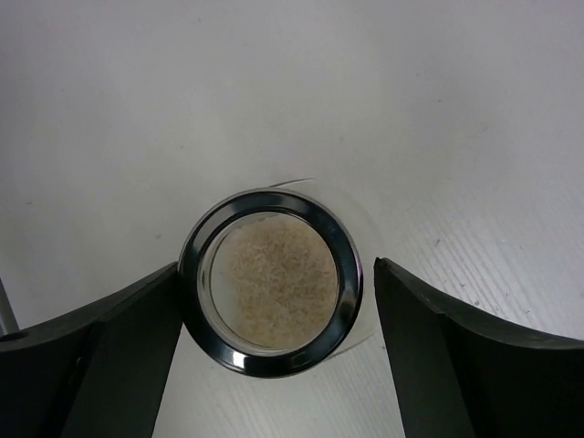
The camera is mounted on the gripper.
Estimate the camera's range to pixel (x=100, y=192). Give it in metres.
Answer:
around 0.253 metres
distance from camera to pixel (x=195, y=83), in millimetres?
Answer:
around 255 millimetres
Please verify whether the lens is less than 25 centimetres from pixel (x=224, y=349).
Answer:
yes
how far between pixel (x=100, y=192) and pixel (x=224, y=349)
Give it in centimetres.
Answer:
around 18.2 centimetres
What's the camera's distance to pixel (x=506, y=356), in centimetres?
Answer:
around 5.8 centimetres
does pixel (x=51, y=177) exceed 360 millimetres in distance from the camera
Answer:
no
